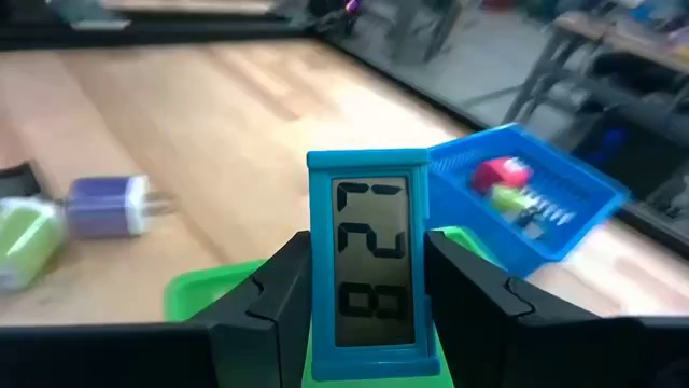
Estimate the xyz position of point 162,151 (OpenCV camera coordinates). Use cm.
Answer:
(-14.3, -3.1, 27.5)

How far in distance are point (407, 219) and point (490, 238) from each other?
152mm

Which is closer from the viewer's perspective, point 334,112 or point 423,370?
point 423,370

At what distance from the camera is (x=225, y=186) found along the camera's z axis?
0.857ft

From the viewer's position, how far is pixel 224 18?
51.1cm

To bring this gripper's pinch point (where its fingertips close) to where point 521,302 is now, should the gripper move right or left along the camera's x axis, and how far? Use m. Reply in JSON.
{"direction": "right", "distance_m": 0.022}

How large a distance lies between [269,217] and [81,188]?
4.35 inches

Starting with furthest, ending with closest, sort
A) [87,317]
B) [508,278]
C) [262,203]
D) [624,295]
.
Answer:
[624,295], [262,203], [87,317], [508,278]

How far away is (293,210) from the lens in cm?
26.0

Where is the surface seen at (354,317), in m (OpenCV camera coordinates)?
(0.003, 0.035, 0.097)

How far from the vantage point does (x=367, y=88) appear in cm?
47.6

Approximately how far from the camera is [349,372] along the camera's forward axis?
0.309 ft

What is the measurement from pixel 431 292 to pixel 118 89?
0.353 meters

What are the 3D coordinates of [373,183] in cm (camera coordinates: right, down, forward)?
(0.9, -0.2, 10.0)

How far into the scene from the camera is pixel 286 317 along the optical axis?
0.068m

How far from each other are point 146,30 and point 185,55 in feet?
0.160

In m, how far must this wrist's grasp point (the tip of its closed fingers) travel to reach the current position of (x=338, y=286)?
0.018

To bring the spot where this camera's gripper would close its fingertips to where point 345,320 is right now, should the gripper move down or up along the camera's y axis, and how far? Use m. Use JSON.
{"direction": "down", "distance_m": 0.017}

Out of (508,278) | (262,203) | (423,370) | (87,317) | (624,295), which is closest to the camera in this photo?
(508,278)

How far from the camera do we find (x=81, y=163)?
9.60 inches

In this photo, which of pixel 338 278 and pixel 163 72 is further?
pixel 163 72

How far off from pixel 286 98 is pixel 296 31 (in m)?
0.216

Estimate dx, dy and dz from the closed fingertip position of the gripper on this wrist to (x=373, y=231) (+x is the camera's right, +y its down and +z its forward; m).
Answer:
(-0.002, -0.007, -0.010)

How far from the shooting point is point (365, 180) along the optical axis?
3.96 inches

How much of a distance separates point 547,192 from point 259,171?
26.3cm

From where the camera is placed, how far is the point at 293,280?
0.074 meters

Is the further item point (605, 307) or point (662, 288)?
point (662, 288)
